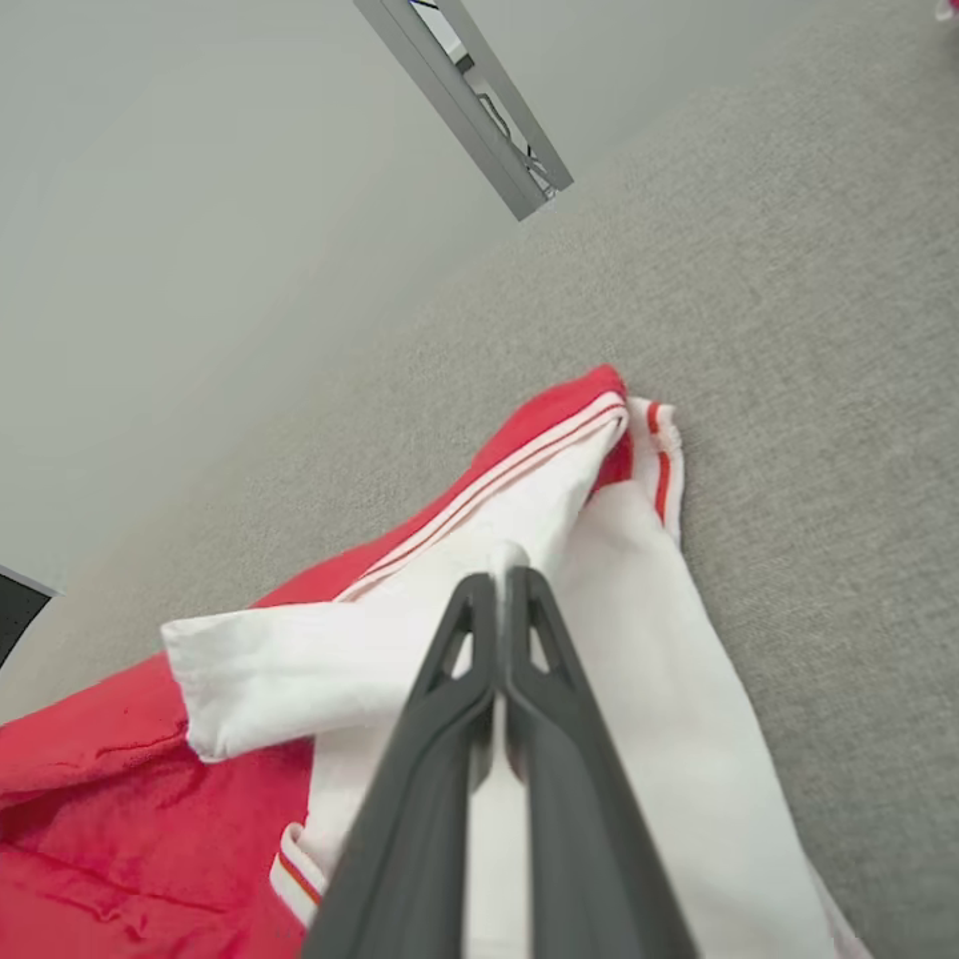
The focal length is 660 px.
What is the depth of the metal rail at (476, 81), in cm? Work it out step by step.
Actual size ~ 6.9 cm
Endpoints: (437, 111), (501, 62)
Apparent size = sqrt((501 - 437)**2 + (111 - 62)**2) = 81 px
Distance = focal length * actual size / apparent size = 660 * 6.9 / 81 = 56.2 cm
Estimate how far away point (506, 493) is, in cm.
17.9
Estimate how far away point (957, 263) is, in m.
0.17
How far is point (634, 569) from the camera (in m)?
0.17
